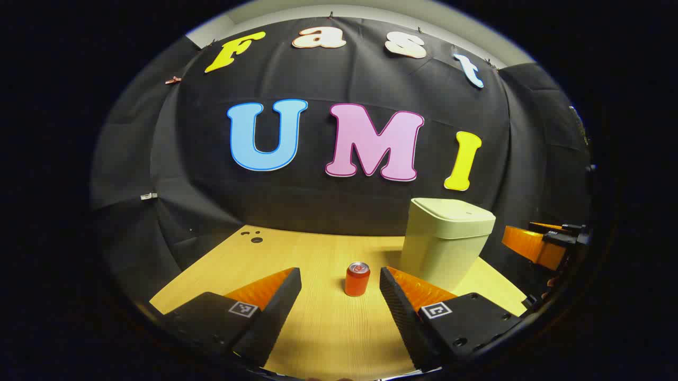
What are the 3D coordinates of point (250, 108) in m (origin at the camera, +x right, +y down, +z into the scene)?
(-0.349, -0.388, 0.513)

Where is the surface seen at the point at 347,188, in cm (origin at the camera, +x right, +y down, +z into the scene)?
(3.1, -3.3, 65.1)

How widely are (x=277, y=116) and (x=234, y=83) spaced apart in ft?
0.997

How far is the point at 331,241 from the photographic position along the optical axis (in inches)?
27.28

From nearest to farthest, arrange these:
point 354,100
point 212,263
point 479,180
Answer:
1. point 212,263
2. point 354,100
3. point 479,180

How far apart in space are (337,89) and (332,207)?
0.534 meters

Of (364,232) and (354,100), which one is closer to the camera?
(354,100)

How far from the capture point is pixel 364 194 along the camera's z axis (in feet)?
2.169

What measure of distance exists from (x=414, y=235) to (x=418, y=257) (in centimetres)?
7.1

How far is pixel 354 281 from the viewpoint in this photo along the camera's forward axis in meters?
0.362

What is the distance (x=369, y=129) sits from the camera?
0.574 m

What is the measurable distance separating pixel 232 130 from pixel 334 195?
20.50 inches

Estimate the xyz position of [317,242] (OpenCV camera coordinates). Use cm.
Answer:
(-9.5, 22.1, 68.0)

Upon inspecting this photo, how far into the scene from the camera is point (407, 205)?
26.07 inches

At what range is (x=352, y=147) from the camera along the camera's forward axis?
1.964ft

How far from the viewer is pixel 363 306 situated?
35.2 centimetres

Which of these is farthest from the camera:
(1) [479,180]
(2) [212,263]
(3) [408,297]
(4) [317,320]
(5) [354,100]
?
(1) [479,180]

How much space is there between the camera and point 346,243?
691mm

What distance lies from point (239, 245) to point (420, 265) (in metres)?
0.643

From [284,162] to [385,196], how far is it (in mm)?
415

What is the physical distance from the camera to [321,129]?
0.572 m

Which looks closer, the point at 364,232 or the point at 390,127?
the point at 390,127

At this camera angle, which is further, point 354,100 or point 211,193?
point 211,193
